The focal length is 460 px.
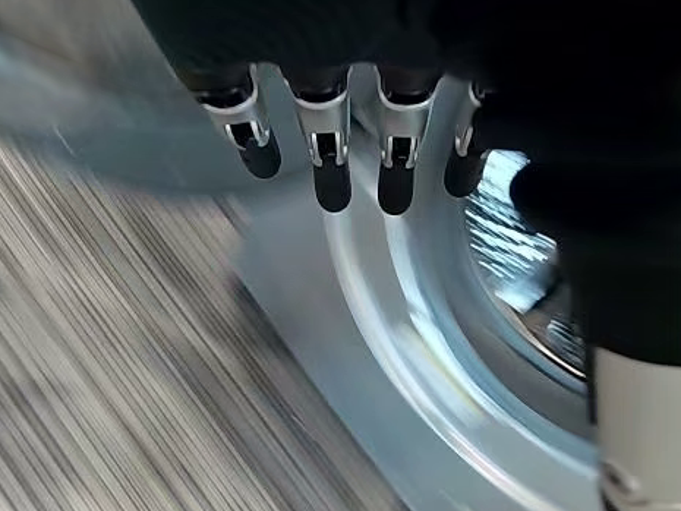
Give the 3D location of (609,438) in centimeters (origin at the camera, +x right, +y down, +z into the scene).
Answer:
(4.4, 3.0, 6.9)

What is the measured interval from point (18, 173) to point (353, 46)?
2.215 ft

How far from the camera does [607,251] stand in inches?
2.18

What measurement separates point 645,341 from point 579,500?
30.7 cm

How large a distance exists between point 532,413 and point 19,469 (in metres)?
0.476

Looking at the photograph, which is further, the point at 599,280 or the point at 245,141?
the point at 245,141

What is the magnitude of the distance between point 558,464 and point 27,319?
0.547 metres

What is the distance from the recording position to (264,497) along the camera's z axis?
20.06 inches

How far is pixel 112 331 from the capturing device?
1.815 ft

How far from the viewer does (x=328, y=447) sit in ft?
1.786

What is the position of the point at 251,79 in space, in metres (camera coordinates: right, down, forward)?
(-0.022, -0.044, 0.128)

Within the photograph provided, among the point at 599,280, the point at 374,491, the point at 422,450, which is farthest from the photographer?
the point at 374,491

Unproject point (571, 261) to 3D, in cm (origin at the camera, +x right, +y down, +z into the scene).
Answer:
(3.2, 0.1, 6.1)

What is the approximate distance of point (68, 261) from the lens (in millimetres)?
581

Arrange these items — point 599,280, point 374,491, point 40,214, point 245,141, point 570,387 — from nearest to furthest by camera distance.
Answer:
point 599,280
point 245,141
point 570,387
point 374,491
point 40,214

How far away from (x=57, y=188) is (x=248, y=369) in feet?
1.066

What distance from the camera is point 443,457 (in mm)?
370

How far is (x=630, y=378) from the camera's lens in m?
0.061

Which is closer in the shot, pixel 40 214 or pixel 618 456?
pixel 618 456

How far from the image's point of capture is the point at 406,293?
35.4cm

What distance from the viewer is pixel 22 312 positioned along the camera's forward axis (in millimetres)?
532

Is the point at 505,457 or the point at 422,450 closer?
the point at 505,457

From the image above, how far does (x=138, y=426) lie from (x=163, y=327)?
0.122 m
